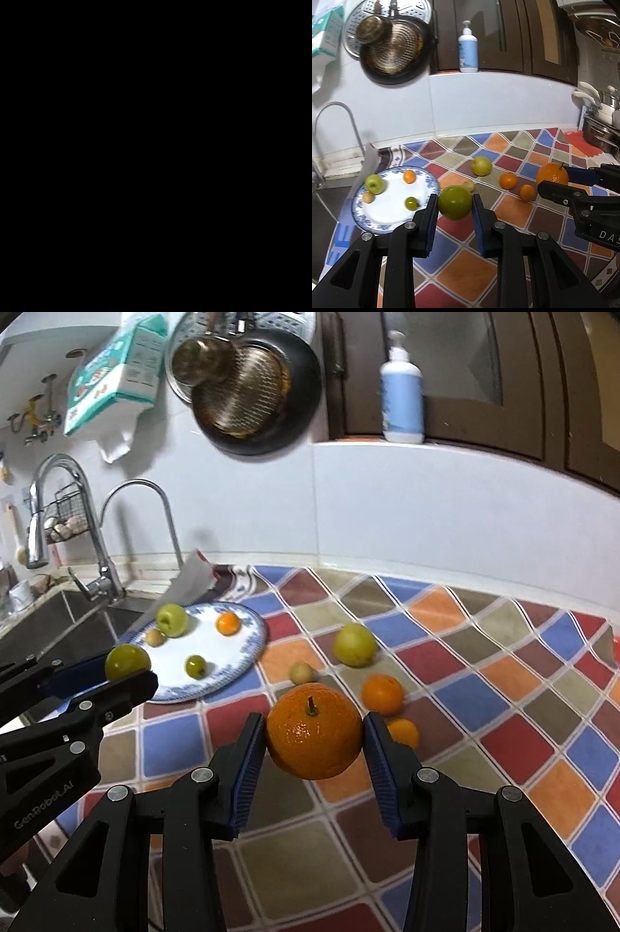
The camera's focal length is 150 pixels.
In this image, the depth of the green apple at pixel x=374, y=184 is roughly 11 in.
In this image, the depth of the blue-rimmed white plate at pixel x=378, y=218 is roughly 9 in.
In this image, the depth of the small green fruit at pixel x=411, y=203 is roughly 10 in.
